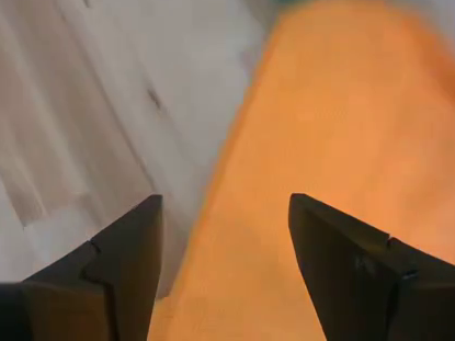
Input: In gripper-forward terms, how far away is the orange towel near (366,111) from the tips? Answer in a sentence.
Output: In the gripper's forward direction, the gap from the tips to the orange towel near (366,111) measures 3.5 inches.
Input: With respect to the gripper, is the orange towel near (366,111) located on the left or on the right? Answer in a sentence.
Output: Compared with the jaws, the orange towel near (366,111) is off to the right.
